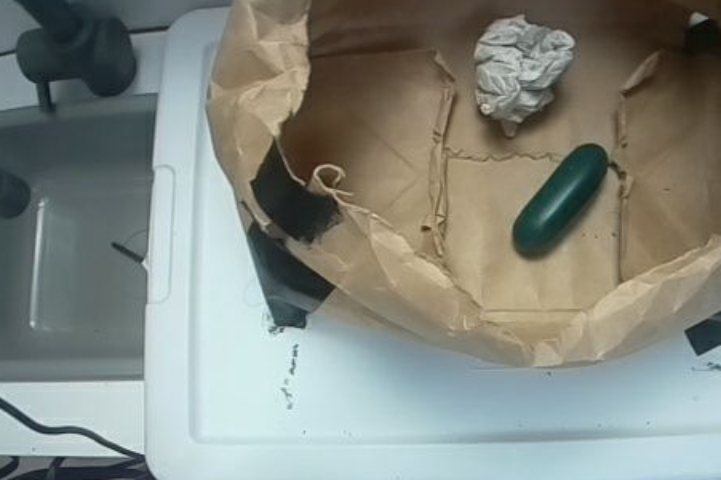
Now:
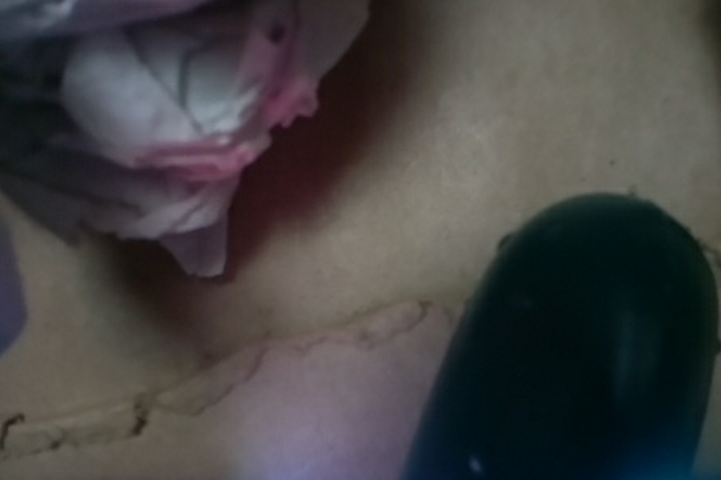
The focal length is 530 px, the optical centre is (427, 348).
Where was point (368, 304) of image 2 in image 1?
[537, 150]
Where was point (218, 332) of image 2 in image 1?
[507, 147]
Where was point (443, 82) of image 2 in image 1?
[562, 115]
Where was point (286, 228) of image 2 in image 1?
[525, 133]
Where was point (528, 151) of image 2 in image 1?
[575, 131]
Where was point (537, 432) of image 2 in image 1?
[564, 167]
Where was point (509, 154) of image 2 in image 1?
[571, 131]
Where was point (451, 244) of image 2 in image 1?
[556, 144]
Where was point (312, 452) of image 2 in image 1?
[517, 174]
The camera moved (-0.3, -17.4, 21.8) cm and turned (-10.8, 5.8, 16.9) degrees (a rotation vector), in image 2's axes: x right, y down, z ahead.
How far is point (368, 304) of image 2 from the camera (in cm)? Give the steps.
Match in image 1: (537, 150)
Lens distortion: small
Corrected for the turn = (537, 150) rotated by (10.8, -5.8, -16.9) degrees = (408, 12)
Parallax in y = 12 − 304 = -292 px
Pixels from centre = 12 − 348 = -336 px
Depth = (focal length × move down − pixels from centre × move ahead) / parallax = (530 × (-17.4) − (-336) × 21.8) / (-292) = (-9222 − (-7324.8)) / (-292) = -1897.2 / (-292) = 6.5 cm
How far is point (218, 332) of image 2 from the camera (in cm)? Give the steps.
Match in image 1: (507, 147)
Lens distortion: small
Corrected for the turn = (507, 147) rotated by (10.8, -5.8, -16.9) degrees = (376, 17)
Parallax in y = 17 − 332 = -315 px
Pixels from centre = 17 − 348 = -331 px
Depth = (focal length × move down − pixels from centre × move ahead) / parallax = (530 × (-17.4) − (-331) × 21.8) / (-315) = (-9222 − (-7215.8)) / (-315) = -2006.2 / (-315) = 6.4 cm
